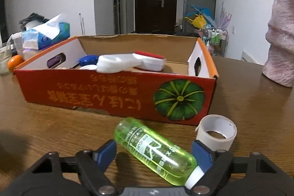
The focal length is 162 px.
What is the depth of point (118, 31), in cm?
334.7
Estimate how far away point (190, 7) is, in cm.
210.7
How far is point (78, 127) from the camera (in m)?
0.19
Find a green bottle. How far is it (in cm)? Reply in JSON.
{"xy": [154, 150], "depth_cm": 13.5}
